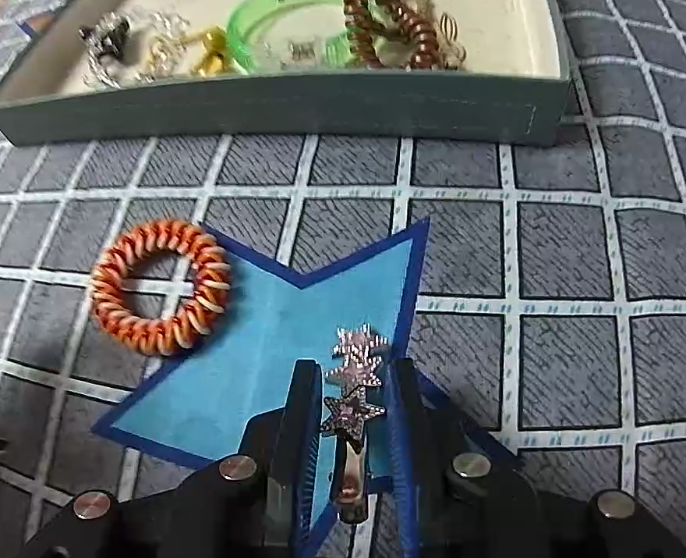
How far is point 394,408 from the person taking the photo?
0.340 feet

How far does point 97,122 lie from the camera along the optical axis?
201 millimetres

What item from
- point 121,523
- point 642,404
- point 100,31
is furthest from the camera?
point 100,31

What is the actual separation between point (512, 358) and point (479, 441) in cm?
2.8

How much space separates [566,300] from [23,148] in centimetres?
28.5

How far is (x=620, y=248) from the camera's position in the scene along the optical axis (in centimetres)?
15.1

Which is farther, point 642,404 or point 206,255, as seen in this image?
point 206,255

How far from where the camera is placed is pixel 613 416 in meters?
0.127

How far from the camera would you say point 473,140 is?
0.596ft

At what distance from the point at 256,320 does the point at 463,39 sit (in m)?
0.166

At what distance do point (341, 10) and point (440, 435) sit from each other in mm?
223

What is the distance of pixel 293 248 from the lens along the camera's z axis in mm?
170

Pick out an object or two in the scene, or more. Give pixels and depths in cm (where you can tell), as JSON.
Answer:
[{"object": "brown spiral tie", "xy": [390, 19]}, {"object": "orange-and-white spiral hair tie", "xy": [160, 296]}, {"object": "green bangle", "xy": [285, 4]}, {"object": "sparkly star hair clip", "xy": [359, 371], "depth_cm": 12.9}, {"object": "grey tray", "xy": [285, 113], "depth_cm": 18.4}]

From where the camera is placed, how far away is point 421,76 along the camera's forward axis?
6.09 inches

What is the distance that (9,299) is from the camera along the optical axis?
180 millimetres

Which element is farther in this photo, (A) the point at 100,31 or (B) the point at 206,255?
(A) the point at 100,31

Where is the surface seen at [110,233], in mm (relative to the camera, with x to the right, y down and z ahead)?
(-99, -18, 186)

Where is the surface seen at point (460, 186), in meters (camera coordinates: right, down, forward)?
(0.043, -0.034, 0.171)
